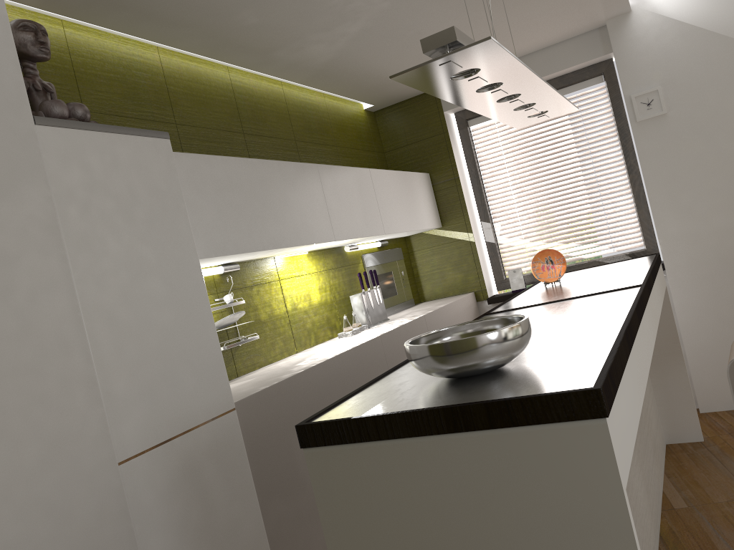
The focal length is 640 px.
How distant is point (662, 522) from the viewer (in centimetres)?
290

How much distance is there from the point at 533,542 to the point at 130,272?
55.7 inches

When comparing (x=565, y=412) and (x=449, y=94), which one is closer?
(x=565, y=412)

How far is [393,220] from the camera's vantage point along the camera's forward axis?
4165 millimetres

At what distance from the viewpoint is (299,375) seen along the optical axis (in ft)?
8.76

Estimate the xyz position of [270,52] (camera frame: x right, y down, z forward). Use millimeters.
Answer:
(-505, -1166, 3330)

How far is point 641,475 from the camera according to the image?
8.90ft

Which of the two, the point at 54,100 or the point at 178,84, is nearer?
the point at 54,100

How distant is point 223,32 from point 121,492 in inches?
82.2

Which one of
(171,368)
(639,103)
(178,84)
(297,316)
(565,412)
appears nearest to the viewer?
(565,412)

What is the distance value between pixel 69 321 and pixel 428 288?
11.7 feet

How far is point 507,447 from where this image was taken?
1207mm

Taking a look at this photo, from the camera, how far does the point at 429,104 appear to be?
4902 millimetres

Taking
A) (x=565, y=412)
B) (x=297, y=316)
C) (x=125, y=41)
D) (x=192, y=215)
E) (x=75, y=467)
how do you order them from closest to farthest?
1. (x=565, y=412)
2. (x=75, y=467)
3. (x=192, y=215)
4. (x=125, y=41)
5. (x=297, y=316)

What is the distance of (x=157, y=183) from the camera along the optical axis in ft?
7.13

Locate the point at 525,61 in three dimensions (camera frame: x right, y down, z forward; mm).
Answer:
(1132, -1527, 4553)

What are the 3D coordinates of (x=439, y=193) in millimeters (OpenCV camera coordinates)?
(561, -639, 4948)

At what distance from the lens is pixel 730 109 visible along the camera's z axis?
12.9 feet

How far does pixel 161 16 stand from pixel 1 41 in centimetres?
99

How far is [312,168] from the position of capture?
3.38m

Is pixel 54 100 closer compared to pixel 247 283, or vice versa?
pixel 54 100

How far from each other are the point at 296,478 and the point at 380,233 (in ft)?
5.98

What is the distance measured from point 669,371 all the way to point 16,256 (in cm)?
348
